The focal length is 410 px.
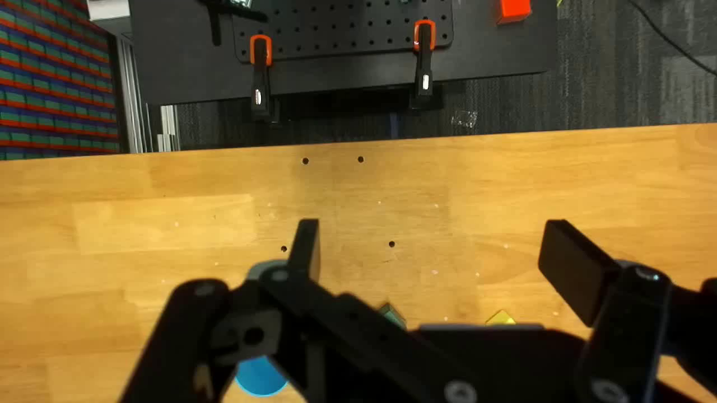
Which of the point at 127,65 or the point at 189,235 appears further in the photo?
the point at 127,65

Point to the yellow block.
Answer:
[500,318]

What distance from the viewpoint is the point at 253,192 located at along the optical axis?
1.988 ft

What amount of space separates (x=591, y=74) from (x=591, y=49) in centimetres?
8.3

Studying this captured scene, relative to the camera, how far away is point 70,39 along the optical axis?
113.7cm

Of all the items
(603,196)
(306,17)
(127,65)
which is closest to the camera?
(603,196)

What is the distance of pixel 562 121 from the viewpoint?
4.531 ft

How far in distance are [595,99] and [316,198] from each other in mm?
1201

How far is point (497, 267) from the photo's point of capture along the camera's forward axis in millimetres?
600

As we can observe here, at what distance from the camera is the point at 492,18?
69.3 cm

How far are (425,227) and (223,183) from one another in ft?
0.996

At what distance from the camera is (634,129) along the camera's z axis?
1.937 ft

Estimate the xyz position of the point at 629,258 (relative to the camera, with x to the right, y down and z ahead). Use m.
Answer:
(0.392, 0.081, 0.598)

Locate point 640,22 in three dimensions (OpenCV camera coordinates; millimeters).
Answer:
(930, -600, 1363)

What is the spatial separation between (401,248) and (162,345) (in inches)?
20.71

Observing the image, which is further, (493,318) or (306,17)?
(306,17)

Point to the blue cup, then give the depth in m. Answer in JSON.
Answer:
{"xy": [260, 378], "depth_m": 0.574}

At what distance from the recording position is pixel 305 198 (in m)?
0.602

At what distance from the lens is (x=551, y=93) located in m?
1.377
